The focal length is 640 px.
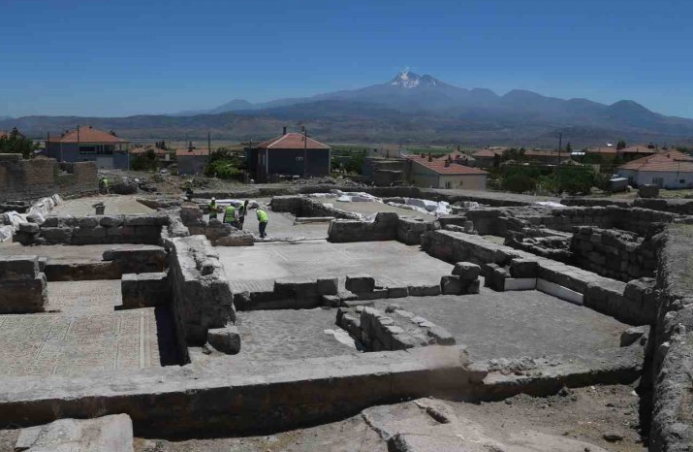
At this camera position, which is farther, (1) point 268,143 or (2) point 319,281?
(1) point 268,143

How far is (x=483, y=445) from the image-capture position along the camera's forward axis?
5172 millimetres

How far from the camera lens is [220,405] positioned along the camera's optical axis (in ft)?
19.0

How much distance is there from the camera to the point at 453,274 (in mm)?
12074

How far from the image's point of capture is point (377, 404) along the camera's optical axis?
6.26 m

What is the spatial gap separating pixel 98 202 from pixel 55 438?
2538 cm

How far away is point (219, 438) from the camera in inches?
223

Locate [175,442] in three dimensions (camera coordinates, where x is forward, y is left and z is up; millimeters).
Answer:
(5505, 1492, -1894)

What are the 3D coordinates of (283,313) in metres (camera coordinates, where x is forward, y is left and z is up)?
(10.58, 1.05, -1.46)

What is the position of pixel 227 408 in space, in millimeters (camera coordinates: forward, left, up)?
(5809, 1098, -1680)

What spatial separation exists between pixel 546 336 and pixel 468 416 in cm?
363

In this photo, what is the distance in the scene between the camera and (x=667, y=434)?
458cm

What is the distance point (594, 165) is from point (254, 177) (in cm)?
4525

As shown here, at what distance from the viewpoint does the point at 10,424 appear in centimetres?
523

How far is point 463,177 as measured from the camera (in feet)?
153

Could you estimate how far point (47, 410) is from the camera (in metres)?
5.31

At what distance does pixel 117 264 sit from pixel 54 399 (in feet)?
30.1

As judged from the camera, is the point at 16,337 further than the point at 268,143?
No

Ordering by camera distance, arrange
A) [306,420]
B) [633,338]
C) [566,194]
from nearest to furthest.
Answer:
[306,420] < [633,338] < [566,194]

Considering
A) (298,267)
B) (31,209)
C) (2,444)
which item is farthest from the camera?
(31,209)

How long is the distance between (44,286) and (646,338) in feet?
32.4

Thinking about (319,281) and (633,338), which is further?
(319,281)

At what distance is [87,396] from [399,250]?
12.3m
